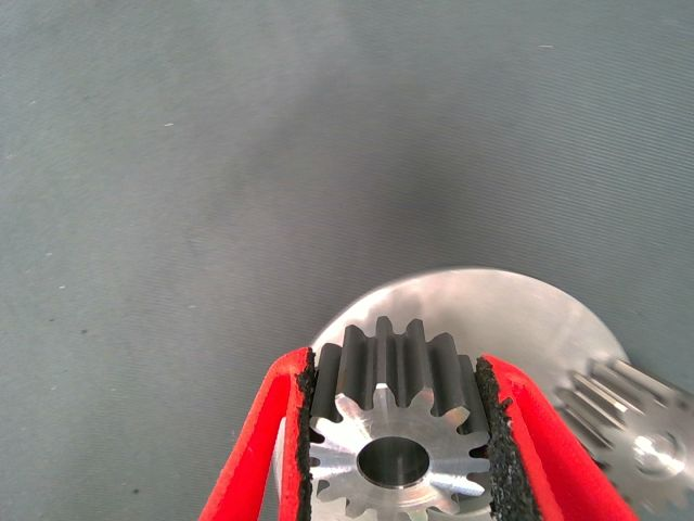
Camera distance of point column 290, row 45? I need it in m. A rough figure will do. about 0.13 m
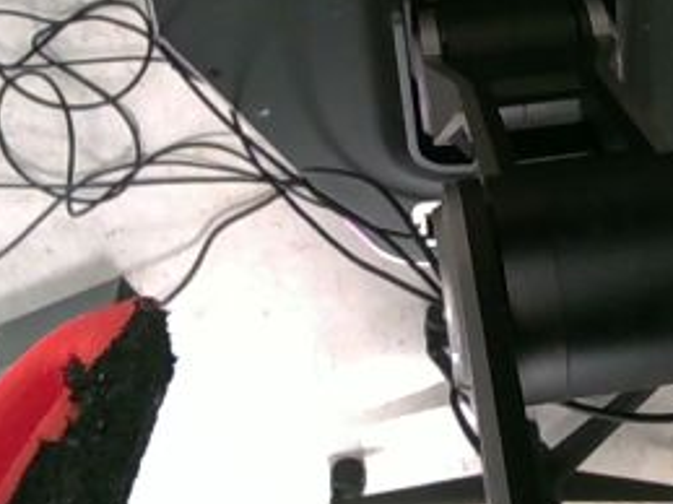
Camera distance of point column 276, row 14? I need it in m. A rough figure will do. about 0.90 m
